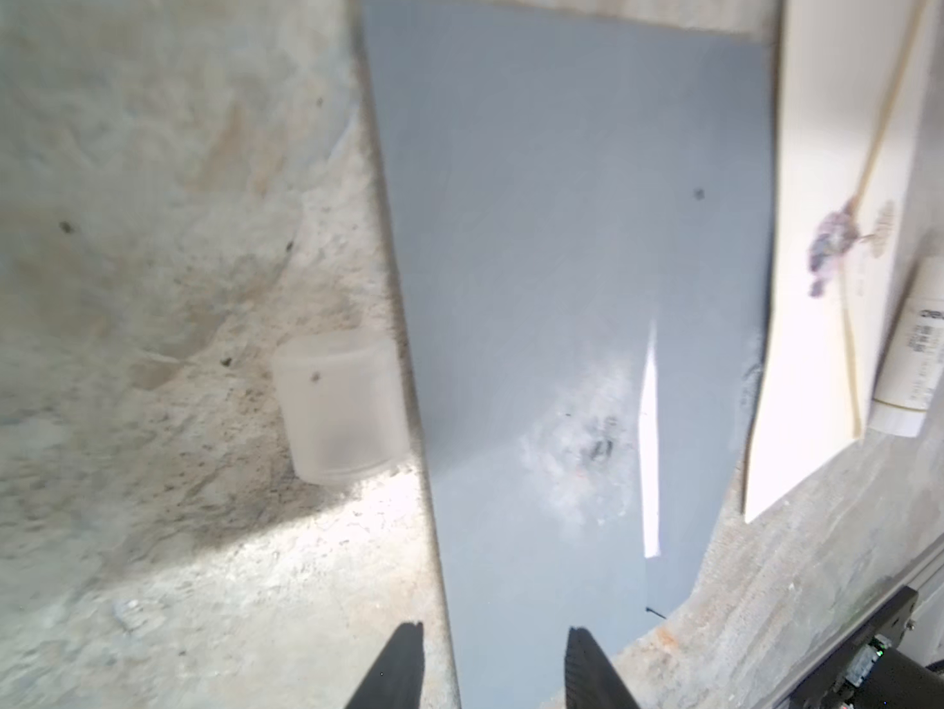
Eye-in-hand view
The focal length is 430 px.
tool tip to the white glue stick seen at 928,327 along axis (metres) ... 0.166
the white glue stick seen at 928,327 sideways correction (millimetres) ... 245 right
